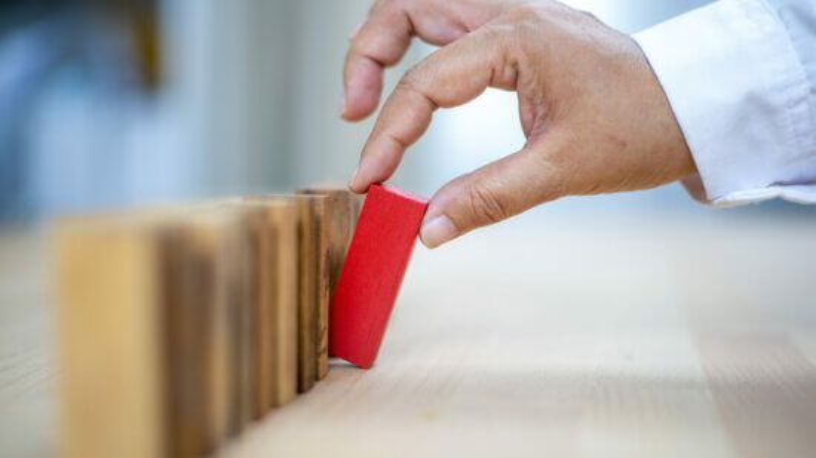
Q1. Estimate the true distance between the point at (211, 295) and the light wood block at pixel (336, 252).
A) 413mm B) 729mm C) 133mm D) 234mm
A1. C

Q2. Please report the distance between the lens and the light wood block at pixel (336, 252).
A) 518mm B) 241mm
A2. A

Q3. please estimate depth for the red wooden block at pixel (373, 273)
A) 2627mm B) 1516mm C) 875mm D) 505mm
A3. D

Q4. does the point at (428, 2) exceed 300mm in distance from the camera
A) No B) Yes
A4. B

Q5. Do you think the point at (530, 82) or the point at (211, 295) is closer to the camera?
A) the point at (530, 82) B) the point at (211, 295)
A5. B

